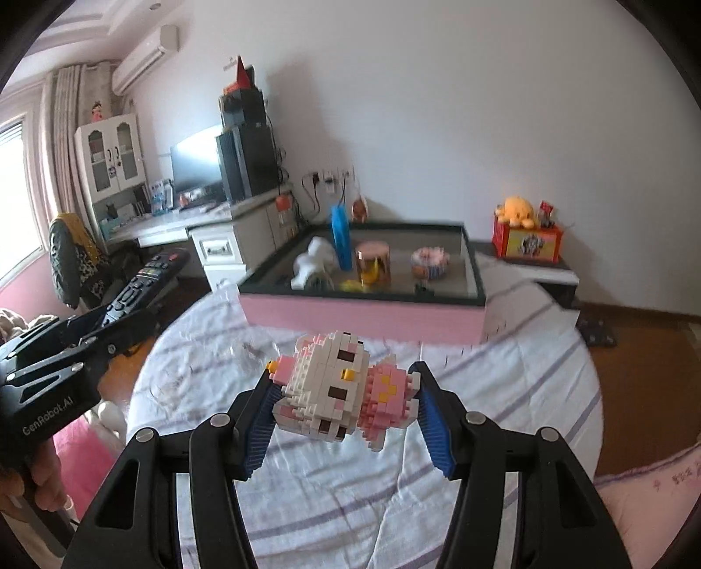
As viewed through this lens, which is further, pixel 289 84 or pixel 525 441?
pixel 289 84

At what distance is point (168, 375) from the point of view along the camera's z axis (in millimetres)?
258

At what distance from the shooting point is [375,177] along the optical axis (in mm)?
1259

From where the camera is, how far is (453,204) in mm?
1210

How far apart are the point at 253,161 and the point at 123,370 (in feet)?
4.91

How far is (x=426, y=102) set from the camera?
976mm

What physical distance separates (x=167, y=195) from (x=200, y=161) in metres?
0.62

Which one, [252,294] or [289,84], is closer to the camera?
[252,294]

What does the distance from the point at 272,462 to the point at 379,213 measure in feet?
4.40

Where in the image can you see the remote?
[149,280]

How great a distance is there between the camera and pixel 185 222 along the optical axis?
1.09 m

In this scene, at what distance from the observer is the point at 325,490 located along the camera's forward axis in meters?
0.15

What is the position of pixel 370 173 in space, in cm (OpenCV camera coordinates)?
(12.9, -63.3, 125.7)

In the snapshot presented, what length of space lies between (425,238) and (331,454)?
0.37 m

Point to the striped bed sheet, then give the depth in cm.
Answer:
(504, 385), 20.2 cm

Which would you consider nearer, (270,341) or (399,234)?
(270,341)

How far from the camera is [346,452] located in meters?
0.18

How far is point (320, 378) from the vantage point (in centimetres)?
9.0

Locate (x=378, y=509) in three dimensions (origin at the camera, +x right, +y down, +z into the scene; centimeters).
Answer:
(2.2, 13.7, 13.6)
